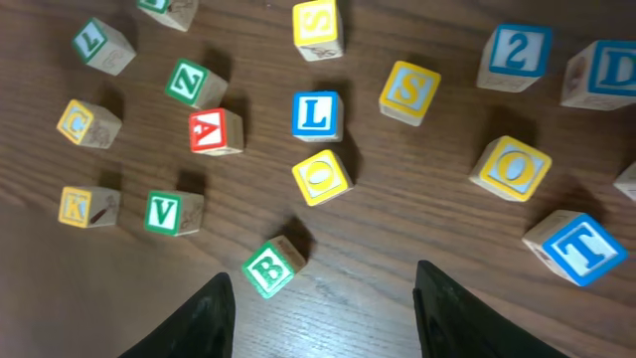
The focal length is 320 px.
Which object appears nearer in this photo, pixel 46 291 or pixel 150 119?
pixel 150 119

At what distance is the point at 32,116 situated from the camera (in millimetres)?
324

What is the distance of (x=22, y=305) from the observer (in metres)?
0.32

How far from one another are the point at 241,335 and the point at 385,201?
6.16 inches

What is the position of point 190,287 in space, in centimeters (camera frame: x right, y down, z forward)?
(-10.5, 9.3, 27.0)

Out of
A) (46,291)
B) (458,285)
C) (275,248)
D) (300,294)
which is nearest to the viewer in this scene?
(458,285)

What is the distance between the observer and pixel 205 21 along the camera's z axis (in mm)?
279

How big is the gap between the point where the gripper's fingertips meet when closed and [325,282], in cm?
15.4

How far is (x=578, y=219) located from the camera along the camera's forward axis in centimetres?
17.8

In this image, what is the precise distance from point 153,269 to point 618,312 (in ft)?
1.11

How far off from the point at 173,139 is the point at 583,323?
32.8 cm

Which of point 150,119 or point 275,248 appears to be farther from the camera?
point 150,119

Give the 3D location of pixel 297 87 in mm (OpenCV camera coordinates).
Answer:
(-14, -71, 255)

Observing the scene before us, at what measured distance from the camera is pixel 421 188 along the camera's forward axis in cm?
22.8

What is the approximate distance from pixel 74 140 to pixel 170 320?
0.892ft

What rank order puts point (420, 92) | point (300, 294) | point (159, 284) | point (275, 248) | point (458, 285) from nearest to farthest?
point (458, 285), point (420, 92), point (275, 248), point (300, 294), point (159, 284)

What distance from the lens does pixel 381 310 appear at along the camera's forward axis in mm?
232

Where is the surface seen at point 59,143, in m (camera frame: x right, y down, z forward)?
(-0.251, -0.033, 0.313)

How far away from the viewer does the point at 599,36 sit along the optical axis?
0.20 metres

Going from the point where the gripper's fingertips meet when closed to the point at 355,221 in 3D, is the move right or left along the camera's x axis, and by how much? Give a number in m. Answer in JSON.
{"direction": "right", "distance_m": 0.030}

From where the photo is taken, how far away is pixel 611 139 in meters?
0.20

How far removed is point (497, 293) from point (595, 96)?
133mm

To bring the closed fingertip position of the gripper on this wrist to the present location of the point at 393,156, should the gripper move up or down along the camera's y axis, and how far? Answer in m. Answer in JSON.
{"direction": "up", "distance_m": 0.050}

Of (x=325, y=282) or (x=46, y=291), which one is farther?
(x=46, y=291)

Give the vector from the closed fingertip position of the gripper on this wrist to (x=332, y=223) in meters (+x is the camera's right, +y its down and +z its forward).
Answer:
(0.013, 0.000, 0.148)

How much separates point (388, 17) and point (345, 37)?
0.03m

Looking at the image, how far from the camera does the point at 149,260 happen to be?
0.924 feet
